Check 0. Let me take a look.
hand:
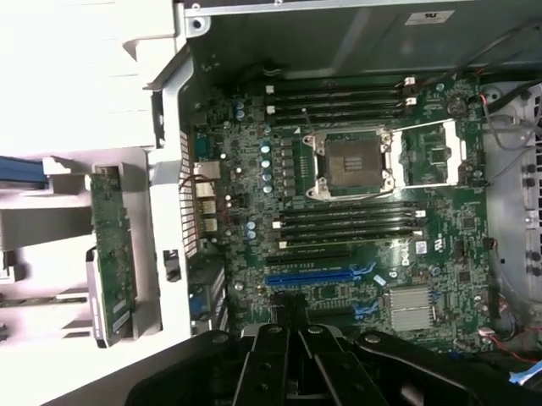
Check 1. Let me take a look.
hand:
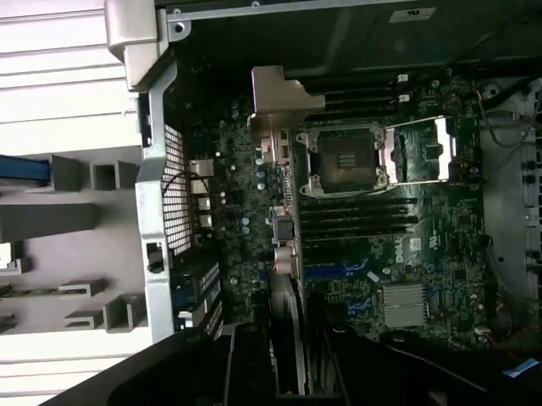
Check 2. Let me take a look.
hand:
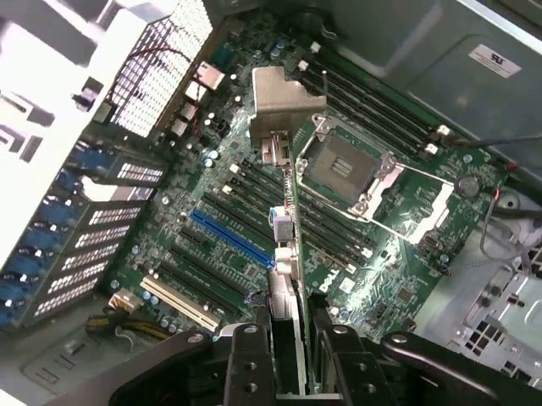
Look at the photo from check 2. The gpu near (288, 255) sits 15.2 centimeters from the camera.
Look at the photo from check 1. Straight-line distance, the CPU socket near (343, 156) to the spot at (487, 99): 17.4 centimeters.
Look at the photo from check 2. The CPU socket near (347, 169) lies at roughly 32.7 centimeters from the camera.
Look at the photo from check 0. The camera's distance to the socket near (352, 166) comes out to 35.1 centimeters.
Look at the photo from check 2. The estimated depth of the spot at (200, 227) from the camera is 33.2 centimeters.
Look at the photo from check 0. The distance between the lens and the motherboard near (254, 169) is 35.0 centimeters.
